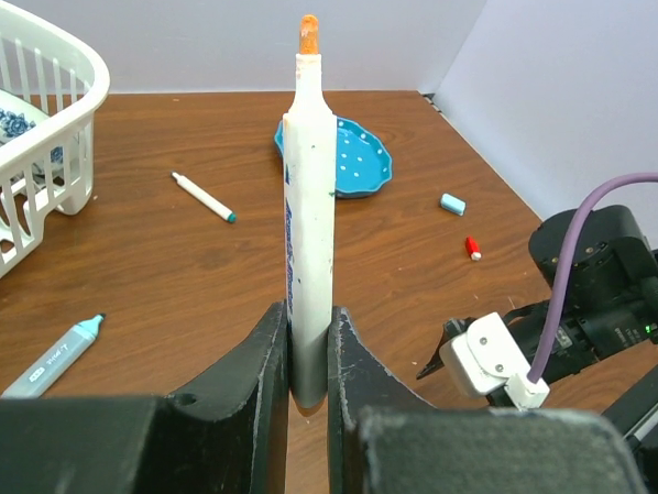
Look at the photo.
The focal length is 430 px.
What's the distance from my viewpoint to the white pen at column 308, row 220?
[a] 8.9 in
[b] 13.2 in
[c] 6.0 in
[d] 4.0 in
[d] 4.0 in
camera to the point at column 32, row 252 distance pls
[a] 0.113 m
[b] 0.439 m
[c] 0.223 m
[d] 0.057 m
[b] 0.439 m
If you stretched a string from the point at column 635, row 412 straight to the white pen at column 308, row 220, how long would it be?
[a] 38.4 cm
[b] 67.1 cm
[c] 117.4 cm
[b] 67.1 cm
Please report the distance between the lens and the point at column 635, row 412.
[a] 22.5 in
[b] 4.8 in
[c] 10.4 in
[a] 22.5 in
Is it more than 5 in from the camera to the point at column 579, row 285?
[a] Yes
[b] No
[a] Yes
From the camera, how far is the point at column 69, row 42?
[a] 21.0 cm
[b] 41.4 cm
[b] 41.4 cm
